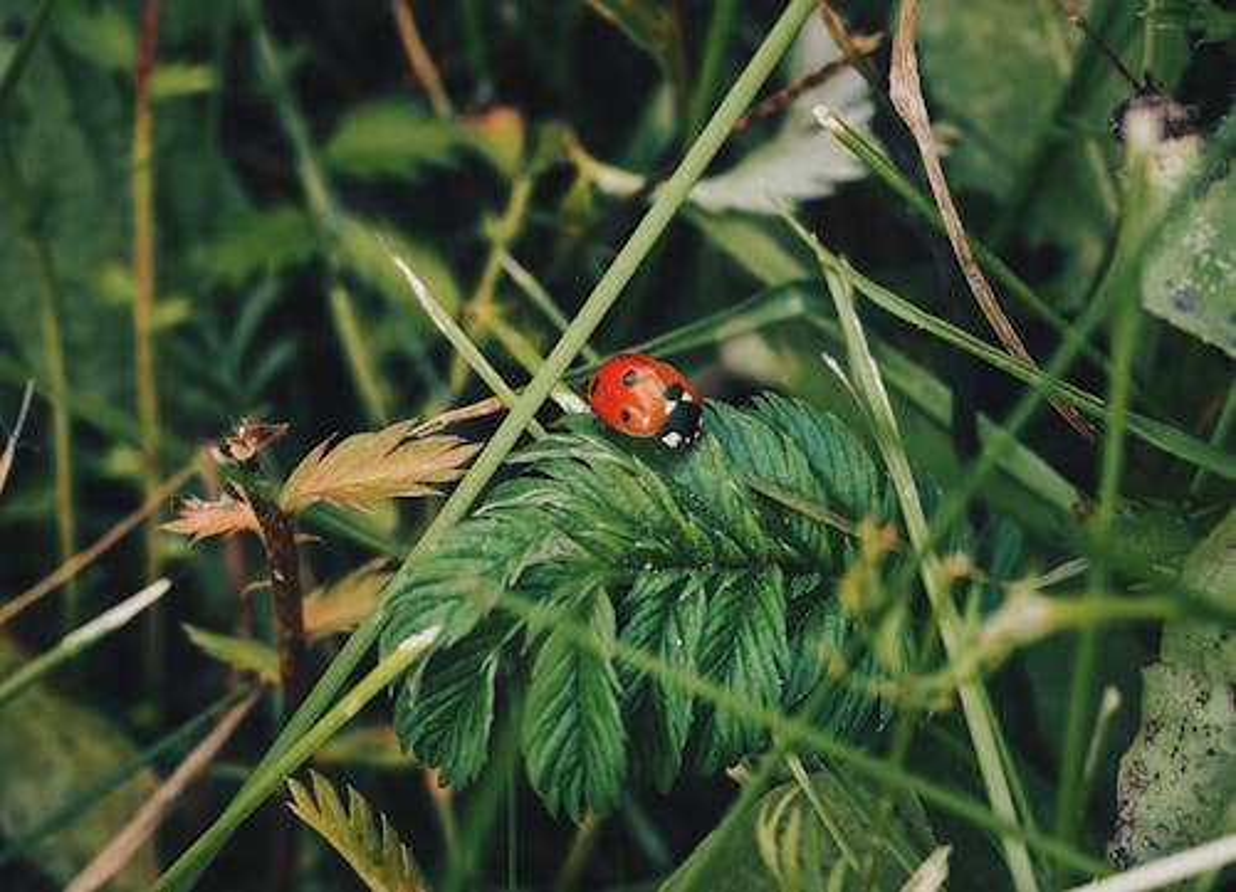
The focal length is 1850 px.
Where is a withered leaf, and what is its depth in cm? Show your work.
Position in the image: (374, 468)
Edges: (285, 485), (478, 448)
Size in the image = √((478 - 285)² + (485 - 448)²) = 197 px
Physical size ≈ 1.2 cm
Distance = focal length × physical size / size in the image = 1850 × 1.2 / 197 = 11.3 cm
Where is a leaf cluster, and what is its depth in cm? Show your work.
Position in the image: (643, 599)
Edges: (396, 722), (881, 485)
Size in the image = √((881 - 396)² + (722 - 485)²) = 540 px
Physical size ≈ 3.2 cm
Distance = focal length × physical size / size in the image = 1850 × 3.2 / 540 = 11.0 cm
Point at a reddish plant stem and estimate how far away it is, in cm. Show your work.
Position in the image: (285, 599)
Edges: (273, 502), (295, 710)
Size in the image = √((295 - 273)² + (710 - 502)²) = 209 px
Physical size ≈ 1.4 cm
Distance = focal length × physical size / size in the image = 1850 × 1.4 / 209 = 12.4 cm
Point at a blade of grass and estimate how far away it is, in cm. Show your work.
Position in the image: (1106, 500)
Edges: (1066, 836), (1140, 164)
Size in the image = √((1140 - 1066)² + (836 - 164)²) = 676 px
Physical size ≈ 3.6 cm
Distance = focal length × physical size / size in the image = 1850 × 3.6 / 676 = 9.9 cm
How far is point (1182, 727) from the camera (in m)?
0.115
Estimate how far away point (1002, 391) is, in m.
0.156
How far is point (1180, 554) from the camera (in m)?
0.119
